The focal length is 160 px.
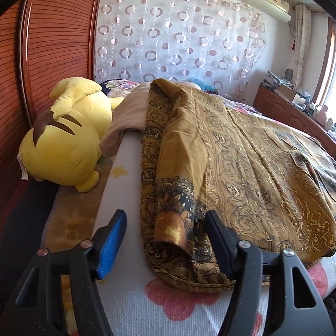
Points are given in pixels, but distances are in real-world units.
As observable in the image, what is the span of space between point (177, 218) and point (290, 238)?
12.9 cm

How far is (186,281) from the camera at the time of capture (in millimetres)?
87

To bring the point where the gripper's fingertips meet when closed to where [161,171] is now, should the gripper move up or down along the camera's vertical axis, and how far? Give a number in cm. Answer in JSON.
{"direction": "up", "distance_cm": 3.7}

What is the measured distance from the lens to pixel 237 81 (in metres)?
1.779

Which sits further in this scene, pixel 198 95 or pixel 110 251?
pixel 198 95

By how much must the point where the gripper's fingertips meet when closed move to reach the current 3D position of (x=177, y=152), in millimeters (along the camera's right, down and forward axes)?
(11, -52, 6)

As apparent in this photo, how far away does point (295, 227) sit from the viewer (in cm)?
12.6

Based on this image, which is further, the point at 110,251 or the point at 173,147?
the point at 173,147

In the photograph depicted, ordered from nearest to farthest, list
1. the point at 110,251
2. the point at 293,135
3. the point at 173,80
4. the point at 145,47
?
the point at 110,251 → the point at 293,135 → the point at 145,47 → the point at 173,80

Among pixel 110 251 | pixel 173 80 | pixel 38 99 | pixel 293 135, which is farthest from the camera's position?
pixel 173 80

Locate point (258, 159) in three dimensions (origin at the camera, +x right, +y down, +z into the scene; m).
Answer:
(0.135, -0.014, 0.210)

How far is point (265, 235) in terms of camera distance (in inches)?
4.63

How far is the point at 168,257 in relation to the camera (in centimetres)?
9.8

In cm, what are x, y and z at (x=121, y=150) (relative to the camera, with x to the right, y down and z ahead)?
(-5.6, -2.2, 18.7)

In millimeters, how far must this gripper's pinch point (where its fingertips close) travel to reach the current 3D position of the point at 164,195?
27

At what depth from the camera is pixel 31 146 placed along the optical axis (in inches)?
10.46

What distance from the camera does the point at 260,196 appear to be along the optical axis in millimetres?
156

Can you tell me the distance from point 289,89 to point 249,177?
1.978 metres

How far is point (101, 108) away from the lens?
0.459 m

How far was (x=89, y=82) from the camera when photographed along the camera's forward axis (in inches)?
15.25

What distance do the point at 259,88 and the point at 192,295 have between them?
8.266 feet

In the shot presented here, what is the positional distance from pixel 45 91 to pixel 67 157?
1.630 feet

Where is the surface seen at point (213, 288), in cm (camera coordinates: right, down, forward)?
(3.2, 8.2, 8.4)

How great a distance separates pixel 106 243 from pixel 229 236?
6.9 centimetres

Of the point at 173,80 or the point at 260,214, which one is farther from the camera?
the point at 173,80

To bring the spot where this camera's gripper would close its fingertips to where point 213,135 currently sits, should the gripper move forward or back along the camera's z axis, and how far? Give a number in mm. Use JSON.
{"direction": "forward", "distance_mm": 60}

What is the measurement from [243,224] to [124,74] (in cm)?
211.6
